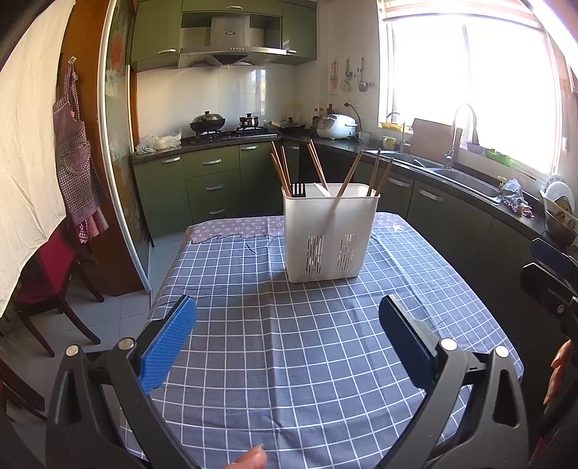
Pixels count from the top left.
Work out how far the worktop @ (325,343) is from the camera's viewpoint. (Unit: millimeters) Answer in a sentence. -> Looking through the camera, the worktop @ (325,343) is about 275 mm away.
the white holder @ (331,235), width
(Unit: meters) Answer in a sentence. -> For the white holder @ (331,235), the width is 0.138 m.
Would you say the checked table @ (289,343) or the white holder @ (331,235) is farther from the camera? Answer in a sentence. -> Ranking the checked table @ (289,343) and the white holder @ (331,235) by depth, the farther comes out as the white holder.
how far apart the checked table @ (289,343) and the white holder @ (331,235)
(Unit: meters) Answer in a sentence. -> The real-world distance between the checked table @ (289,343) and the white holder @ (331,235) is approximately 0.169 m.
